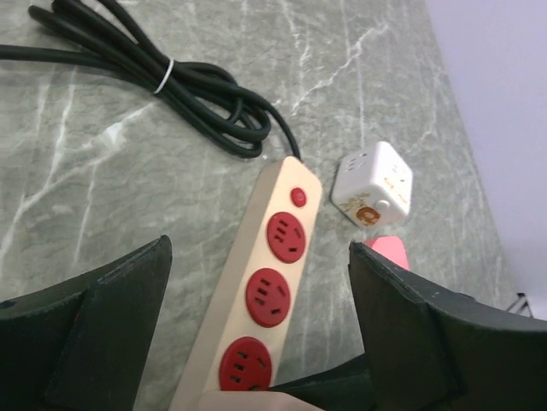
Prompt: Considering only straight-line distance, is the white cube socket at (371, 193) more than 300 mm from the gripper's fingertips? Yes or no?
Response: no

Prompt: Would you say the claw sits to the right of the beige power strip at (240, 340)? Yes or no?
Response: yes

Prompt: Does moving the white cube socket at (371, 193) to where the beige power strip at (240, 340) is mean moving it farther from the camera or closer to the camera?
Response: closer

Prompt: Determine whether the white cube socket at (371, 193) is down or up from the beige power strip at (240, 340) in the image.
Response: up

